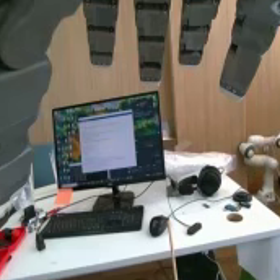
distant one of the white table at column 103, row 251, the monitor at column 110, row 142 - the monitor
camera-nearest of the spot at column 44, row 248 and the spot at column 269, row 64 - the spot at column 44, row 248
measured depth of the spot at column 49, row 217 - 106.8cm
